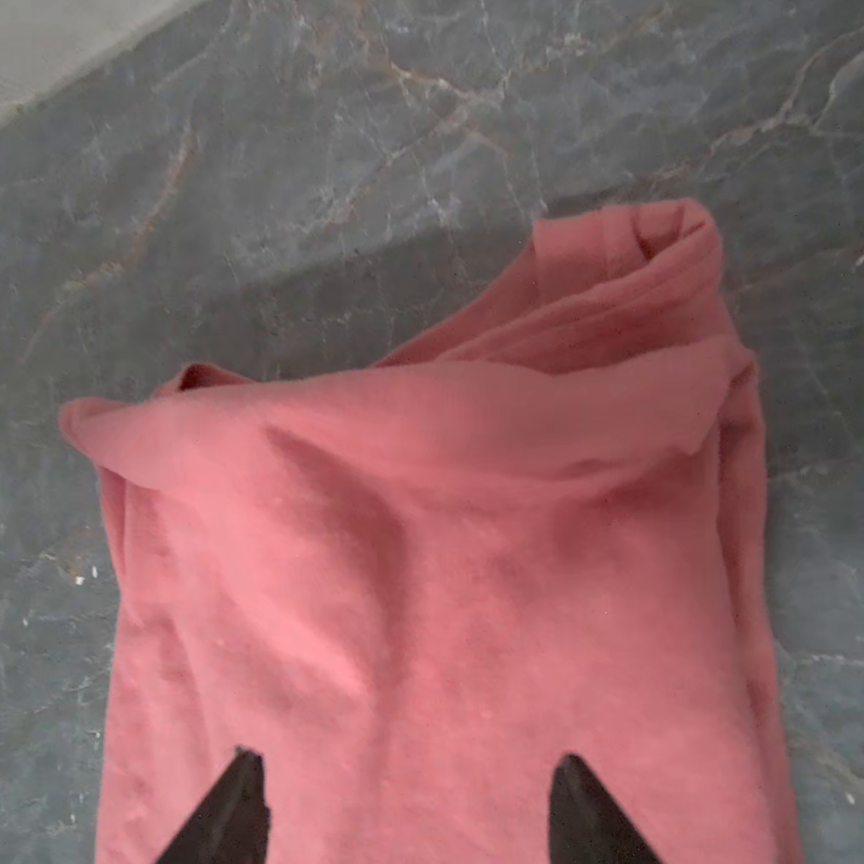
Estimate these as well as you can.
<question>At what distance from the camera does the fabric seen at (x=436, y=551) appear?
a. 6.3 inches b. 3.3 inches</question>
<answer>a</answer>
<question>What lateral offset separates the fabric seen at (x=436, y=551) from the gripper's fingertips?</question>
<answer>0.3 inches right</answer>
